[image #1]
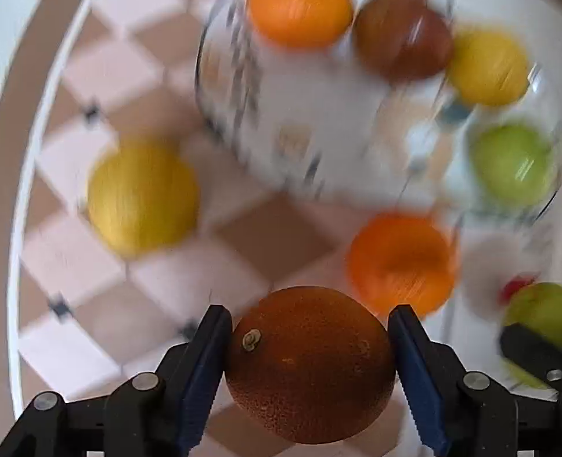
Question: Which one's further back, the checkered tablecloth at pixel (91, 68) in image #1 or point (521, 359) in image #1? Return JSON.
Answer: {"result": "checkered tablecloth at pixel (91, 68) in image #1"}

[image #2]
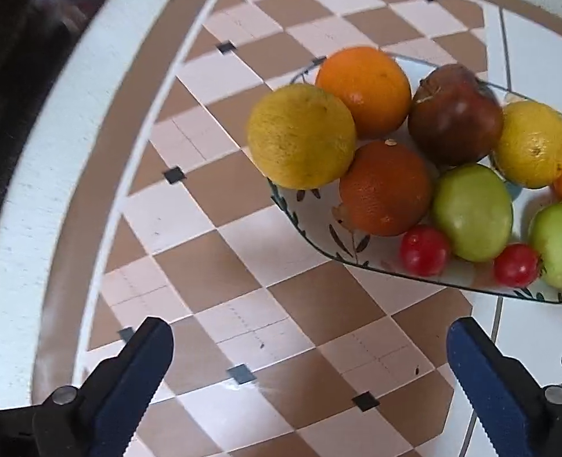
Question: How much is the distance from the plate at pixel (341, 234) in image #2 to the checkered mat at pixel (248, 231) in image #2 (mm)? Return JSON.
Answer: {"result_mm": 63}

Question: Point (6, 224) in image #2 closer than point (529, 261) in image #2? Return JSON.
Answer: {"result": false}

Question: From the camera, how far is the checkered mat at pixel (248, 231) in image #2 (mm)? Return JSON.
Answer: {"result_mm": 239}

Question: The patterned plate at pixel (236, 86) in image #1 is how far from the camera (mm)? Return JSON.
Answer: {"result_mm": 194}

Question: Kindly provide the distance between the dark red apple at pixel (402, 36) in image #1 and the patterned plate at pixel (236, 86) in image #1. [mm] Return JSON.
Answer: {"result_mm": 98}

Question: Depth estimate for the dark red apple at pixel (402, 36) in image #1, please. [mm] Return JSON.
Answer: {"result_mm": 165}

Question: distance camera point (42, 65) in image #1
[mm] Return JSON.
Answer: {"result_mm": 187}

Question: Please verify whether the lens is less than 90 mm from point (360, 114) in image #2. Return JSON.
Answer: {"result": false}

